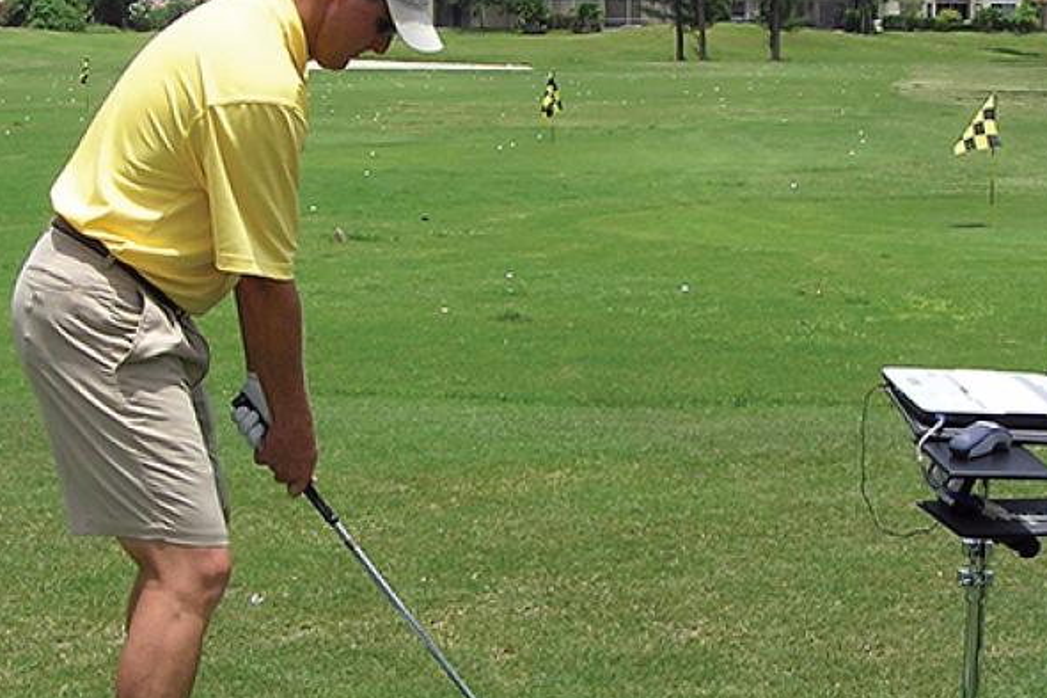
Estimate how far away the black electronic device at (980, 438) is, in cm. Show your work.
Opposite edges: (949, 450), (1009, 431)
True span ~ 12.5 cm
Span in the image = sqrt((1009 - 949)**2 + (450 - 431)**2) = 63 px
Focal length ~ 1800 px
Distance = focal length * true span / span in the image = 1800 * 12.5 / 63 = 357.1 cm
